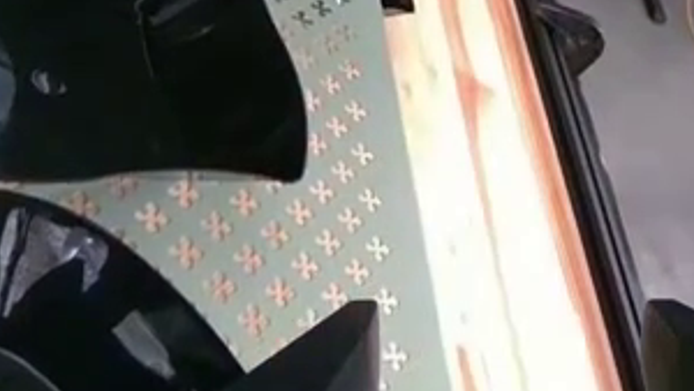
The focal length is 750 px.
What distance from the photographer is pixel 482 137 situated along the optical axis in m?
0.53

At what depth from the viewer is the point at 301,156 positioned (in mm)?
171

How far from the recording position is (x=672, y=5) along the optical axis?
127.89 inches

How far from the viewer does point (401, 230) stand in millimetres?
224

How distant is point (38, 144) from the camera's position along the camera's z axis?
165mm

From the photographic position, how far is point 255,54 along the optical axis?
0.19 m

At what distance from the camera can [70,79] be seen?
18.3cm

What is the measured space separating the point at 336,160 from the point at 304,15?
0.06 meters

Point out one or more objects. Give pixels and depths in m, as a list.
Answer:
- wavy-edged black dish (45, 15): 0.189 m

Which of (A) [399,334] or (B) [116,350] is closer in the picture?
(B) [116,350]

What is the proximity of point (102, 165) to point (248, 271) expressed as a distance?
43 mm

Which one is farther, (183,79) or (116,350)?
(183,79)

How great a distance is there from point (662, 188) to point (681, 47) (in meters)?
0.98

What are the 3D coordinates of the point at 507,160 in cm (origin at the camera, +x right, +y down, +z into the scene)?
(11.6, -2.5, 53.0)

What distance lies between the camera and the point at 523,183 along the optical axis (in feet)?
1.73

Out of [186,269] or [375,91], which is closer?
[186,269]

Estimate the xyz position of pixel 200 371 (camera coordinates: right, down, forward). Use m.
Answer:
(-0.027, 0.034, 0.148)

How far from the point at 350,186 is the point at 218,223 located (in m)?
0.04
